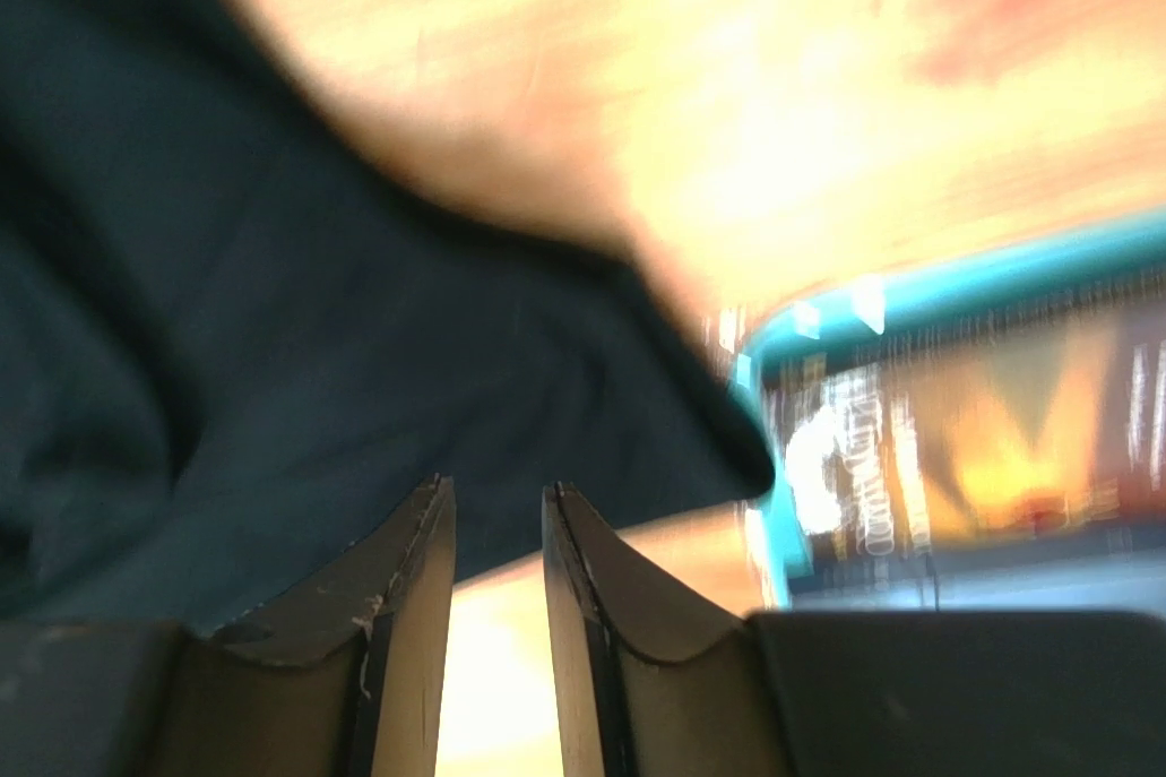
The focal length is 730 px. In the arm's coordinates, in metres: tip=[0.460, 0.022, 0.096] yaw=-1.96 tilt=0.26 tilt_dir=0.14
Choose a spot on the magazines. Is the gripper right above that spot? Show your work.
Magazines: pixel (973, 408)
Spot straight below the gripper: (530, 312)
Gap right in the picture: about 0.118 m
Gap up in the picture: about -0.013 m
Picture right, in the arm's axes = (cos(yaw), sin(yaw)) = (cos(-1.96), sin(-1.96)) = (-0.379, -0.925)
Picture up, in the arm's axes = (-sin(yaw), cos(yaw)) = (0.925, -0.379)
Move = gap right * picture right + gap up * picture up = 0.118 * (-0.379, -0.925) + (-0.013) * (0.925, -0.379) = (-0.057, -0.104) m
Target = tip + move = (0.460, 0.022) + (-0.057, -0.104) = (0.403, -0.082) m
Length of the move = sqrt((-0.057)^2 + (-0.104)^2) = 0.119 m
Lined up (within 0.02 m)? 0.119 >= 0.02, so no
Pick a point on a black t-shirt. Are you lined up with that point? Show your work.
Black t-shirt: pixel (123, 305)
Spot straight below the gripper: (530, 312)
Gap right in the picture: about -0.125 m
Gap up in the picture: about -0.006 m
Picture right, in the arm's axes = (cos(yaw), sin(yaw)) = (cos(-1.96), sin(-1.96)) = (-0.379, -0.925)
Picture up, in the arm's axes = (-sin(yaw), cos(yaw)) = (0.925, -0.379)
Move = gap right * picture right + gap up * picture up = -0.125 * (-0.379, -0.925) + (-0.006) * (0.925, -0.379) = (0.042, 0.118) m
Target = tip + move = (0.460, 0.022) + (0.042, 0.118) = (0.502, 0.140) m
Length of the move = sqrt(0.042^2 + 0.118^2) = 0.125 m
Lined up (within 0.02 m)? 0.125 >= 0.02, so no
